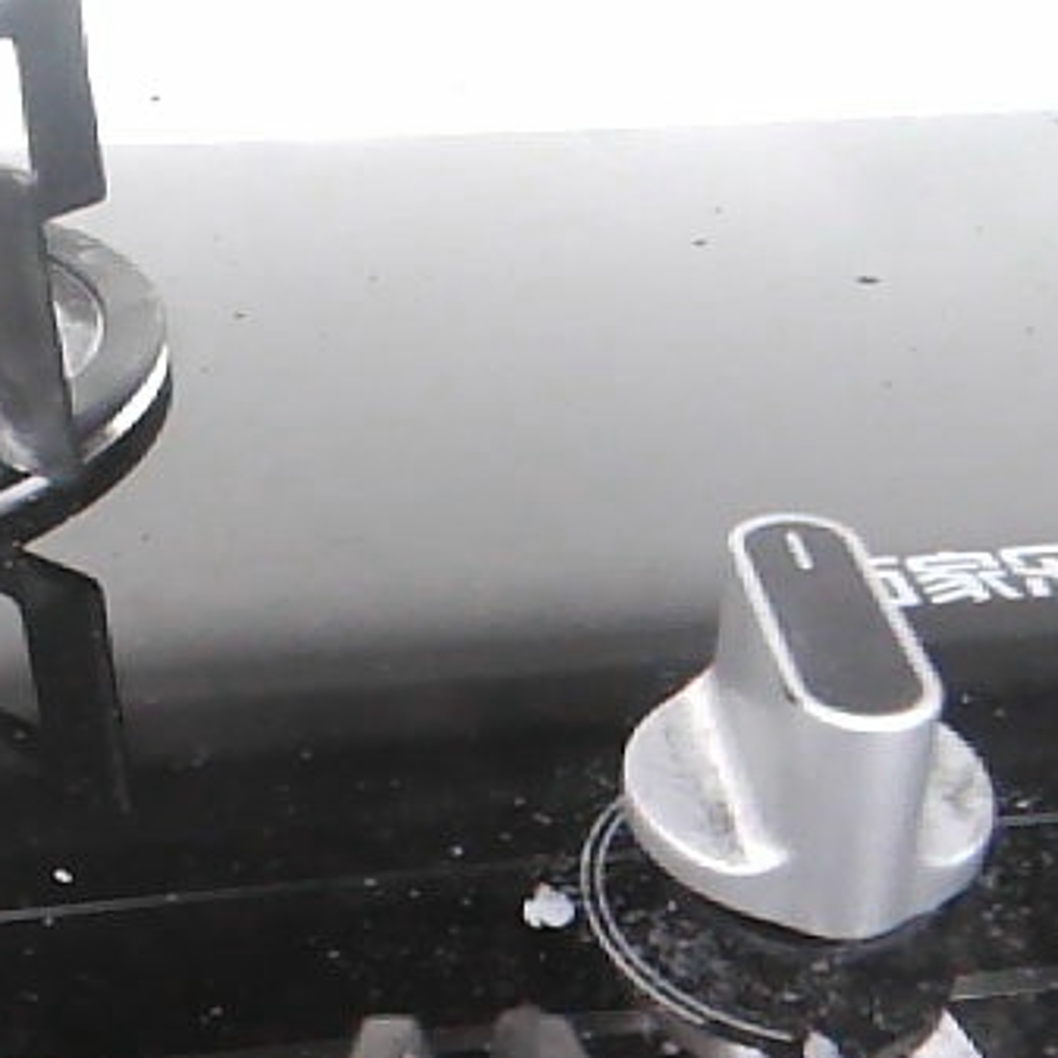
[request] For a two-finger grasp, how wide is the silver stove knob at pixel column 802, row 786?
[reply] about 3.7 cm
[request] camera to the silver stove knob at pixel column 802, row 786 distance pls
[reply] about 16.2 cm
